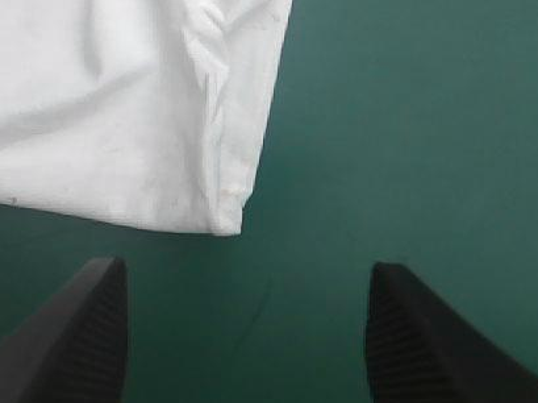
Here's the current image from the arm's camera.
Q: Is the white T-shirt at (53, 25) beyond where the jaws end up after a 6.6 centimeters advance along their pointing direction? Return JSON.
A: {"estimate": true}
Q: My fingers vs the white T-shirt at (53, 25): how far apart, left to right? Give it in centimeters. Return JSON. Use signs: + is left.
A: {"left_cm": 7.5}
